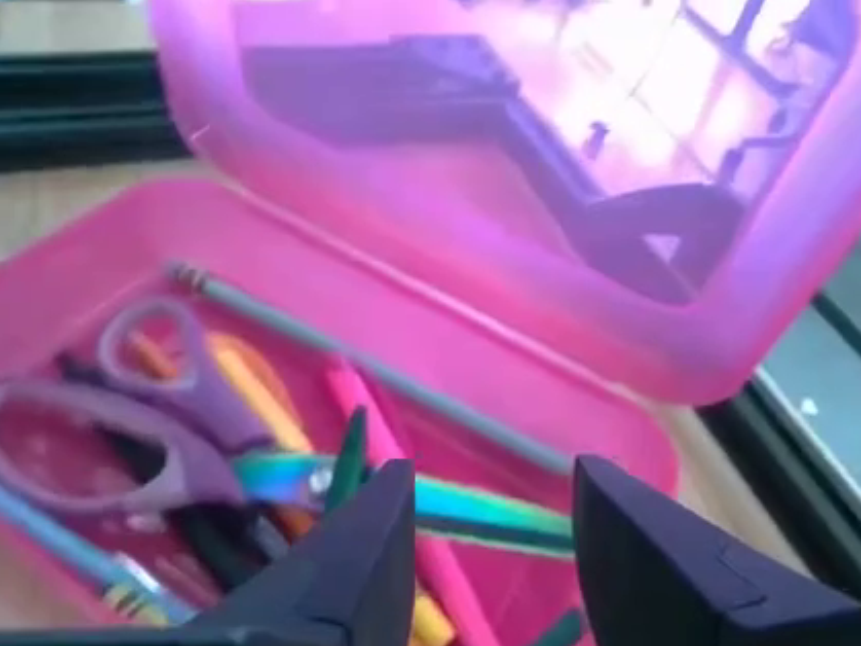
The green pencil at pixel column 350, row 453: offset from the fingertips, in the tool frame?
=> left: 3.2 centimeters, down: 3.3 centimeters, forward: 7.5 centimeters
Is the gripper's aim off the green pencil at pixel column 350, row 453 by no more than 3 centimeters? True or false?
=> false
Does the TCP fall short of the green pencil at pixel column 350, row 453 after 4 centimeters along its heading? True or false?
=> true
